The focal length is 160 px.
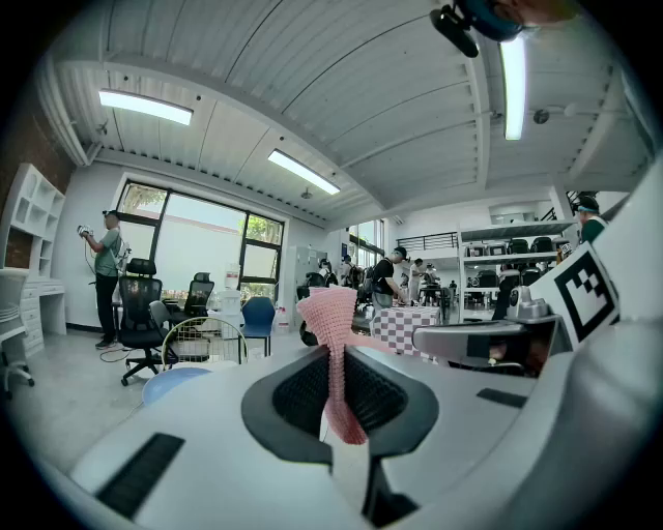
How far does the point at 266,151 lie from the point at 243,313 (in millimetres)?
2316

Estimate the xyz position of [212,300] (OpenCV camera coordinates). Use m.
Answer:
(-2.302, 0.623, 2.523)

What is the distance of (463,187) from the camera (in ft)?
6.843

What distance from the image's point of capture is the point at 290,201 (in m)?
3.354

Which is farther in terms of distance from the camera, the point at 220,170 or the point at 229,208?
the point at 229,208

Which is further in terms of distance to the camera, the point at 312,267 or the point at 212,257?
the point at 312,267

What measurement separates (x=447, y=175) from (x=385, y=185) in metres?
1.096

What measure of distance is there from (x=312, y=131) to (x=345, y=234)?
3.556m

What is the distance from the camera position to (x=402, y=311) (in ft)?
5.142

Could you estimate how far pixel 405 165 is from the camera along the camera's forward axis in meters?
2.062

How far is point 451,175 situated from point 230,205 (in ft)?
13.797

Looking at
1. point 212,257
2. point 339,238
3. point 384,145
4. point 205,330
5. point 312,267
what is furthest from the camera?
point 339,238

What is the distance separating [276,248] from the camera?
11.836ft

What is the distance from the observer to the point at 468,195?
2.039 meters

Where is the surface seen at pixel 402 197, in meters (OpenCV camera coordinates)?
(1.375, -1.426, 2.837)

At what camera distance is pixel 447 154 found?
1674 millimetres

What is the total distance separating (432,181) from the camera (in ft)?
7.596

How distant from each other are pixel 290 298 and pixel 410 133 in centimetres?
338.4

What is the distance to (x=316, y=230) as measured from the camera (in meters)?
4.195

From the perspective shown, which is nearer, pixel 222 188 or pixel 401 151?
pixel 401 151

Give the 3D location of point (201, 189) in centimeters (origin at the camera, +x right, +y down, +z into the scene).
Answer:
(-240.3, -142.6, 217.0)

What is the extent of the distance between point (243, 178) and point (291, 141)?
1325 mm

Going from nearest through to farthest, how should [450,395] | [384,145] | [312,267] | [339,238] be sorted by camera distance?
[450,395] < [384,145] < [312,267] < [339,238]
